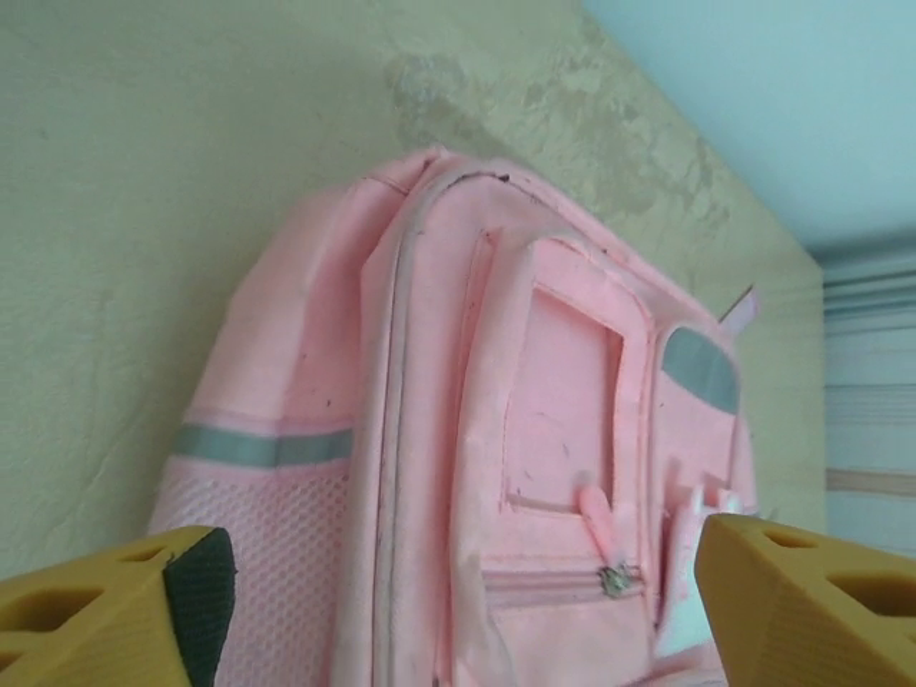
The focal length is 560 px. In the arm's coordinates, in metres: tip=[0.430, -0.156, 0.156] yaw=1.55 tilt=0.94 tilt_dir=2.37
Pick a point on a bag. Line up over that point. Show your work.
Bag: pixel (473, 428)
Spot straight below the gripper: (186, 487)
Gap right in the image ≈ 0.058 m
Gap up in the image ≈ 0.020 m
Image right, in the arm's axes = (cos(yaw), sin(yaw)) = (cos(1.55), sin(1.55)) = (0.021, 1.000)
Image up, in the arm's axes = (-sin(yaw), cos(yaw)) = (-1.000, 0.021)
Move = gap right · image right + gap up · image up = 0.058 · (0.021, 1.000) + 0.020 · (-1.000, 0.021) = (-0.019, 0.058) m
Target = tip + move = (0.430, -0.156) + (-0.019, 0.058) = (0.411, -0.098) m
Length of the move = √((-0.019)² + 0.058²) = 0.061 m
Lined up before the move (within 0.02 m)? 0.061 ≥ 0.02, so no
